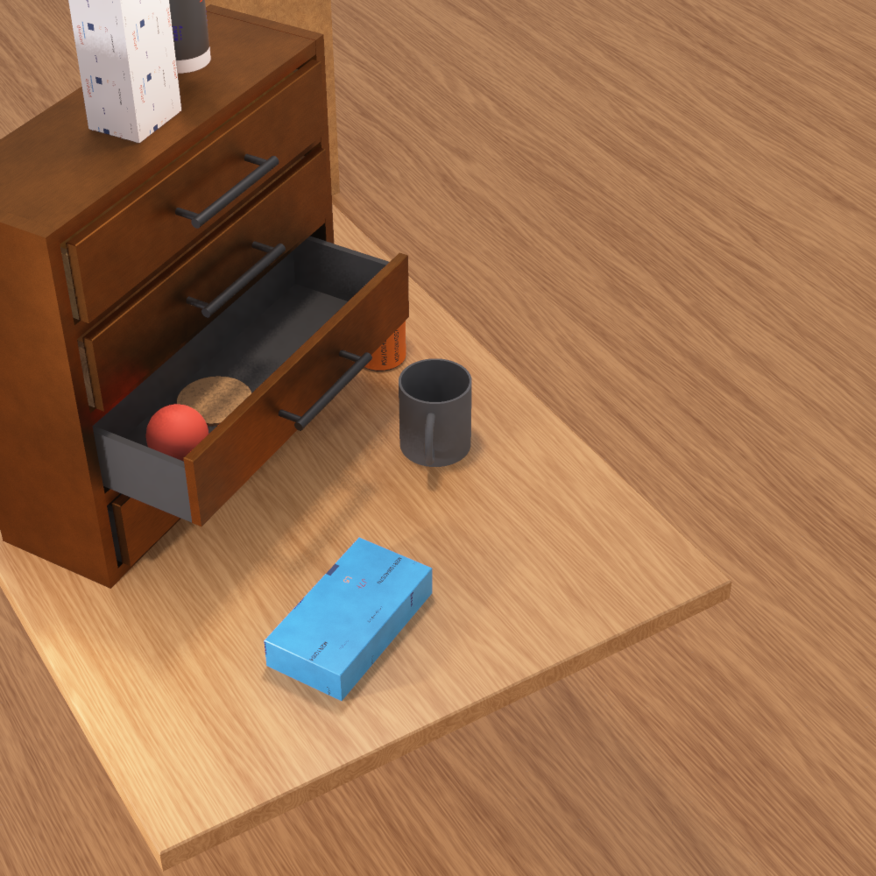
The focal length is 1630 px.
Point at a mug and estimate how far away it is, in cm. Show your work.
Location: (434, 422)
Endpoints: (435, 358), (435, 466)
Size in pixels = 466 - 358 = 108 px
True size ≈ 13.0 cm
Distance from the camera = focal length × true size / size in pixels = 1630 × 13.0 / 108 = 196.2 cm
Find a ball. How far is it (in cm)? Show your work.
Location: (176, 430)
Endpoints: (157, 450), (193, 410)
Size in pixels = √((193 - 157)² + (450 - 410)²) = 54 px
True size ≈ 5.7 cm
Distance from the camera = focal length × true size / size in pixels = 1630 × 5.7 / 54 = 172.1 cm
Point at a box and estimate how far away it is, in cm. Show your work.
Location: (349, 618)
Endpoints: (313, 587), (386, 647)
Size in pixels = √((386 - 313)² + (647 - 587)²) = 94 px
True size ≈ 10.3 cm
Distance from the camera = focal length × true size / size in pixels = 1630 × 10.3 / 94 = 178.6 cm
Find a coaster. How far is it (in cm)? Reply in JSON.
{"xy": [214, 397], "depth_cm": 184.3}
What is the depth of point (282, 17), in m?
3.349
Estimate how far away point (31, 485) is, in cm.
175.9
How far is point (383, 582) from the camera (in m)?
1.749
